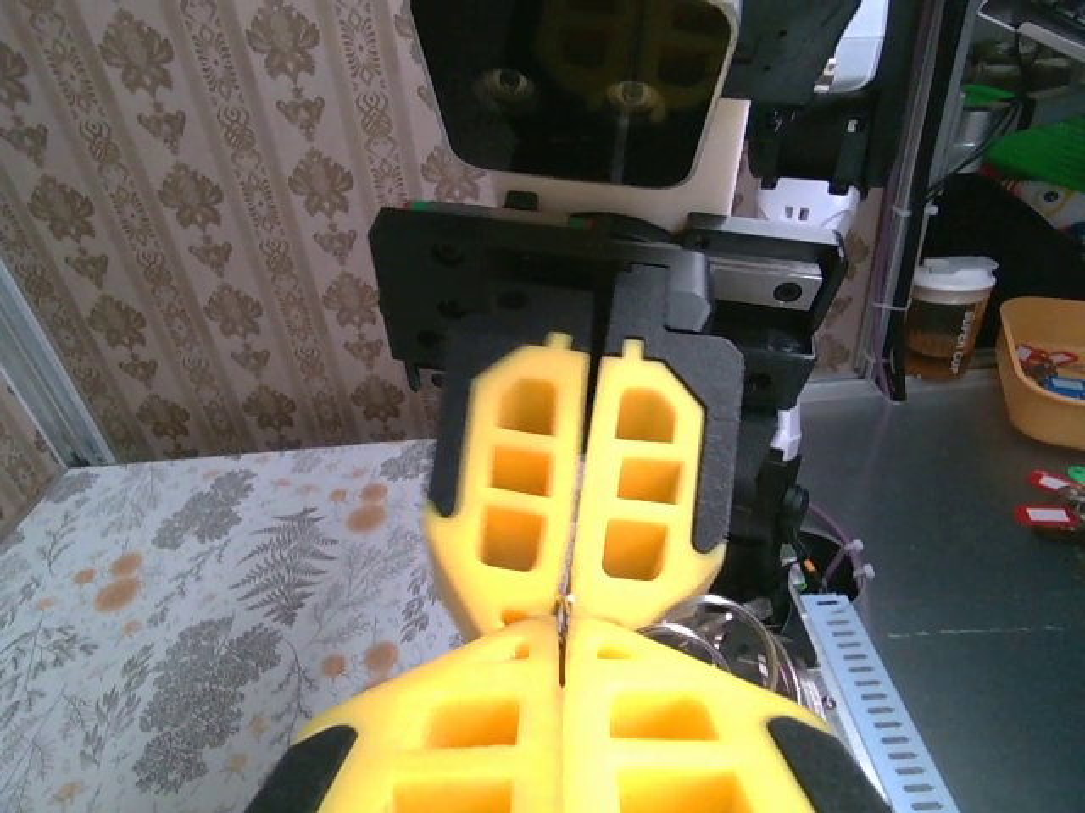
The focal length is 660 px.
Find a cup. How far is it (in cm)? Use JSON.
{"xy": [951, 288], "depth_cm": 73.9}
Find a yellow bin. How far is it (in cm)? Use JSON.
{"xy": [1048, 326], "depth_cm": 81.2}
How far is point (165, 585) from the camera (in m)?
0.631
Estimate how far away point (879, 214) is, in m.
0.729
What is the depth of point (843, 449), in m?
0.713
